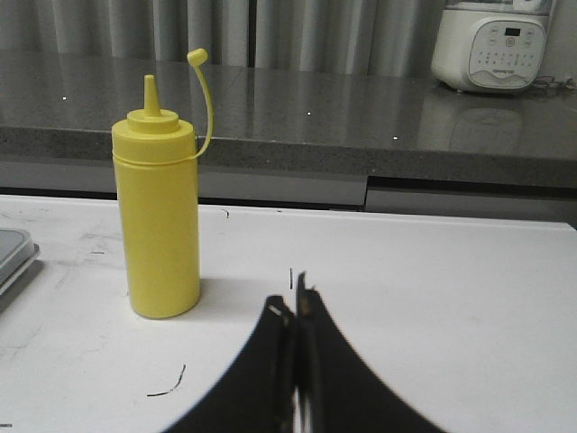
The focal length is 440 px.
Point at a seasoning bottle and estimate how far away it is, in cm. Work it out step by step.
Pixel: (155, 153)
Endpoints: (116, 183), (197, 183)
Apparent size = 197 - 116 = 81 px
Actual size ≈ 6.1 cm
Depth = focal length * actual size / apparent size = 440 * 6.1 / 81 = 33.1 cm
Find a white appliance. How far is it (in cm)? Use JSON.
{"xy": [489, 47], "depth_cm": 84.9}
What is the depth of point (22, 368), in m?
0.330
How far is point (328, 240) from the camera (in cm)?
53.1
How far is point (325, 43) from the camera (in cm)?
110.9
